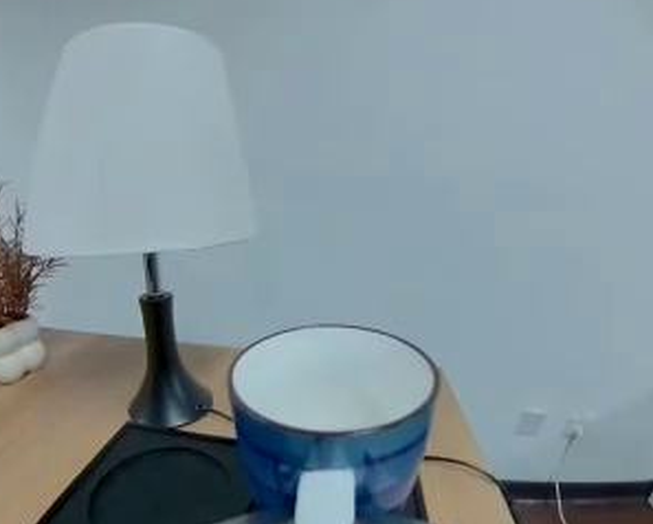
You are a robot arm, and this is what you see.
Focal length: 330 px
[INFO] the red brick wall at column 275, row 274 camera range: no red brick wall visible
[INFO] pixel column 64, row 472 z distance from camera: 21.5 cm
[INFO] white-shaded lamp position in the image: column 144, row 164
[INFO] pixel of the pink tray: not visible
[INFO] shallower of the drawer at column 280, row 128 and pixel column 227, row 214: not in view
[INFO] sensor-to-pixel column 47, row 113 distance: 22.0 cm
[INFO] distance camera to the black tray at column 124, row 498: 13.3 cm
